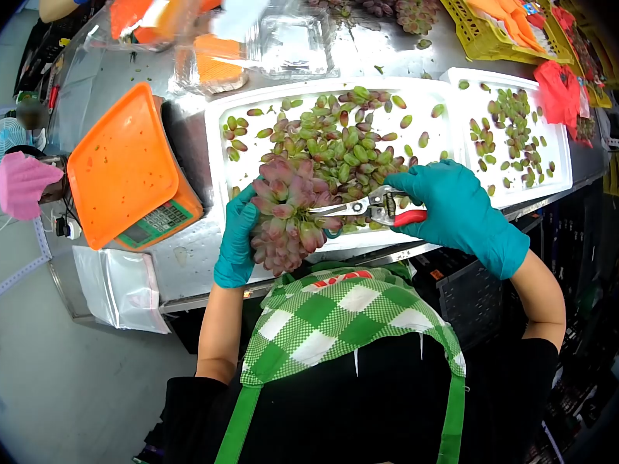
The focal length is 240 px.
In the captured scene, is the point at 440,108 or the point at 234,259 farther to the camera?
the point at 440,108

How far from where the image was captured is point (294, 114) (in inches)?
15.05

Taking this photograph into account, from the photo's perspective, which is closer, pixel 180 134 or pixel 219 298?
pixel 219 298

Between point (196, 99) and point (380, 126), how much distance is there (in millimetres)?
380

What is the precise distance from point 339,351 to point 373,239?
27.3cm

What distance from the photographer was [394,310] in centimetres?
18.1

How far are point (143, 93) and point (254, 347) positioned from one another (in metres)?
0.43

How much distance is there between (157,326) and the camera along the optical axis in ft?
1.72

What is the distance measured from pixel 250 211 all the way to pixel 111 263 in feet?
1.77

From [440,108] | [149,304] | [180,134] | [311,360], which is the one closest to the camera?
[311,360]

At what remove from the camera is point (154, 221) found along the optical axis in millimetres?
397

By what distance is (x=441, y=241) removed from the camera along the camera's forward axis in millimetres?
198

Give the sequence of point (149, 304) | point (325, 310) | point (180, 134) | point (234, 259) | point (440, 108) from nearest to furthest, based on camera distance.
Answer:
1. point (325, 310)
2. point (234, 259)
3. point (440, 108)
4. point (180, 134)
5. point (149, 304)

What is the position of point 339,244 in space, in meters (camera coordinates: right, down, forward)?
(0.053, 0.021, 0.411)

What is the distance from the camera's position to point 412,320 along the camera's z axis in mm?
159

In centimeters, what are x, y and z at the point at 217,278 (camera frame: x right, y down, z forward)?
(-12.4, 6.2, 30.1)

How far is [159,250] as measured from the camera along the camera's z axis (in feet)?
1.57

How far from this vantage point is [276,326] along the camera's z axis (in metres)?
0.20

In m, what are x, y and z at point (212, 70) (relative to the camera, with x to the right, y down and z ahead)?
(-0.182, -0.310, 0.349)

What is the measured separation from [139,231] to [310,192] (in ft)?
1.28

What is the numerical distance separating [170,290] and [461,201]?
60.2 cm

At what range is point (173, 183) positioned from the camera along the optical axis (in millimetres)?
322

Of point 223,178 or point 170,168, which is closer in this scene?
point 170,168
